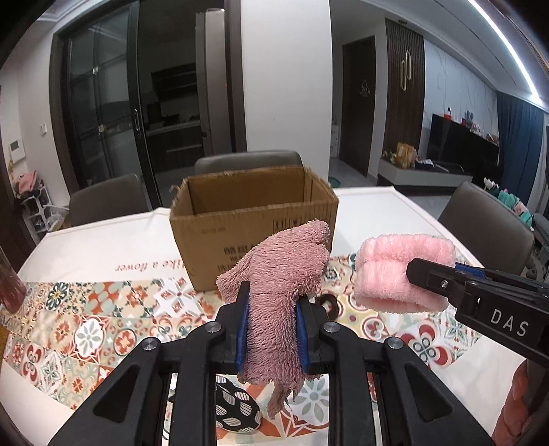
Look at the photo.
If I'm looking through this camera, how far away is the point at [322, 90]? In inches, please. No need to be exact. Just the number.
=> 47
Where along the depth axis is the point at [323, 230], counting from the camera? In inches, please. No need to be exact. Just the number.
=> 5
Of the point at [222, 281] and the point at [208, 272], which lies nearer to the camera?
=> point at [222, 281]
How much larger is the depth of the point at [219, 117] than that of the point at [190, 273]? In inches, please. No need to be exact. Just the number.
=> 41
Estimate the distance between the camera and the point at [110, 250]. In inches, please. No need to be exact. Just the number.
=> 17
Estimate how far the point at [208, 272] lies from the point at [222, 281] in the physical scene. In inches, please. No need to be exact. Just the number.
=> 8
